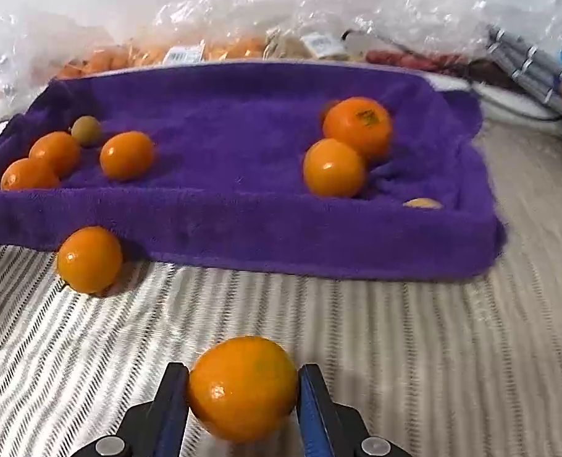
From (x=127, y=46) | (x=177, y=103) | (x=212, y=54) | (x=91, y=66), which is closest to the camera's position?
(x=177, y=103)

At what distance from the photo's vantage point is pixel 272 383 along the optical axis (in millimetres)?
102

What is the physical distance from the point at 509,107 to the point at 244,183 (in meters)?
0.264

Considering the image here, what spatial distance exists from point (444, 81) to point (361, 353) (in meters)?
0.279

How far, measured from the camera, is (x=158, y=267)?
18.3 cm

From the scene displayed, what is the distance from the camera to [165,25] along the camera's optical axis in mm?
426

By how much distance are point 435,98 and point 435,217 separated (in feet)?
0.499

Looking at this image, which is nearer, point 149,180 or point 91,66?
point 149,180

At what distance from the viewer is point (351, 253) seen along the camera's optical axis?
166mm

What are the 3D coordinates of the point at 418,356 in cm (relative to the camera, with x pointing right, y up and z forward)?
(5.7, -5.0, 14.3)

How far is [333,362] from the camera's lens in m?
0.142

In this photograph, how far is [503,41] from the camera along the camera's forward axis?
1.005 ft

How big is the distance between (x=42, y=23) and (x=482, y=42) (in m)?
0.468

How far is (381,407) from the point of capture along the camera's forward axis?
4.98 inches

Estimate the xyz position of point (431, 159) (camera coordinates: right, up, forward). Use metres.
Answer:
(0.096, 0.045, 0.226)

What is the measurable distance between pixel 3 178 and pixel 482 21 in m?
0.460

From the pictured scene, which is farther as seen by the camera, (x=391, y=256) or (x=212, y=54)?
(x=212, y=54)

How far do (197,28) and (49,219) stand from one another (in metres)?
0.346

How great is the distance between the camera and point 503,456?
0.106 m

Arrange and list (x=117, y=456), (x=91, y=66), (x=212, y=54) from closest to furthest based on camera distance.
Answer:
(x=117, y=456) < (x=212, y=54) < (x=91, y=66)

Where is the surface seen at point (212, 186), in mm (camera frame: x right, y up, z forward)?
(-41, 26, 227)

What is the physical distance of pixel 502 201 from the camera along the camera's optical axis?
224 millimetres

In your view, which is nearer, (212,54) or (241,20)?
(212,54)
